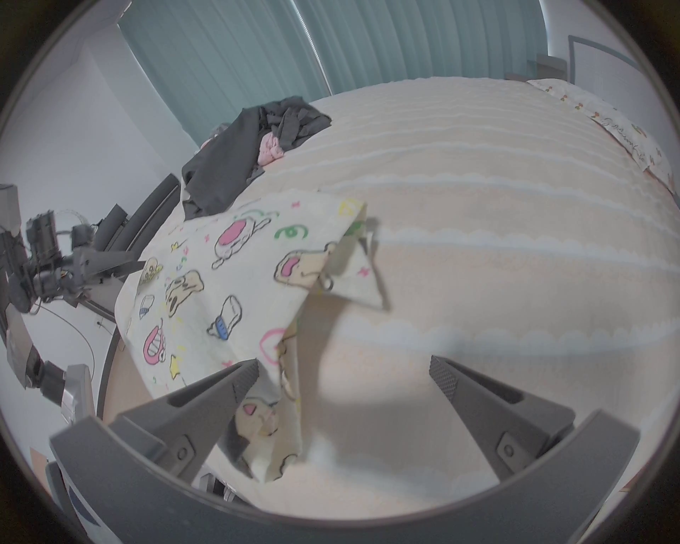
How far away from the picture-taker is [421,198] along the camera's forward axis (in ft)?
0.50

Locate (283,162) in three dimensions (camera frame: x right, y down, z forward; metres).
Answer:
(-0.114, -0.221, 0.328)

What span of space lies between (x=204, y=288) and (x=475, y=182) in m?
0.26

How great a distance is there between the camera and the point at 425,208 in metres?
0.15

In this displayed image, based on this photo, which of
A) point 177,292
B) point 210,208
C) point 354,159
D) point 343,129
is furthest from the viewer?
point 343,129

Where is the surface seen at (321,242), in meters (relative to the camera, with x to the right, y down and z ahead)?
(-0.011, -0.019, 0.111)

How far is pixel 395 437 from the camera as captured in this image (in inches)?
2.91

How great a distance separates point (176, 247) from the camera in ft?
0.58

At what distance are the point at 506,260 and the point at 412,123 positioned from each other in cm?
30.1

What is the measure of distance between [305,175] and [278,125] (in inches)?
10.27

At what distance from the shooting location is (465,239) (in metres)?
0.12

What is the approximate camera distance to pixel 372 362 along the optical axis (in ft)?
0.33

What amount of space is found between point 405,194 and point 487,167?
10.6cm

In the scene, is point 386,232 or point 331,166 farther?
point 331,166

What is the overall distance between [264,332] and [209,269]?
80mm

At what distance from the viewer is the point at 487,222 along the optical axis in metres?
0.12

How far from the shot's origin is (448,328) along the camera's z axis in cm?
9.4

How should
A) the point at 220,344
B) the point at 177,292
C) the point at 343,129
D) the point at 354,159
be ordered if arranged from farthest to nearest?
1. the point at 343,129
2. the point at 354,159
3. the point at 177,292
4. the point at 220,344

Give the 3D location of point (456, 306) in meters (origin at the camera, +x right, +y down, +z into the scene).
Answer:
(0.071, 0.020, 0.098)

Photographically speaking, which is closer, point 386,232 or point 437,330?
point 437,330

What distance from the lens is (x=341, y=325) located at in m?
0.12

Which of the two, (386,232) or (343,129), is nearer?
(386,232)

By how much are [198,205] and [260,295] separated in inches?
11.55
